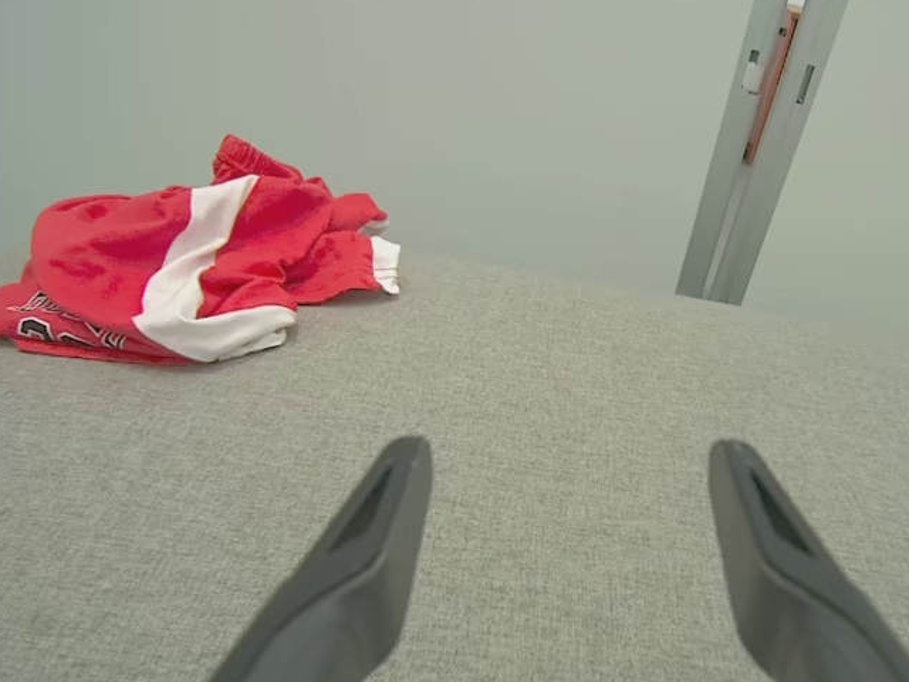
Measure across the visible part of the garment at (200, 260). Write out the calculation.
Actual size ~ 22.0 cm
Edge pixels: (4, 338), (365, 196)
Size in the image = sqrt((365 - 4)**2 + (338 - 196)**2) = 388 px
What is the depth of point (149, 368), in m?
0.300
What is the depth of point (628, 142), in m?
0.712
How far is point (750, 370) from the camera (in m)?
0.382
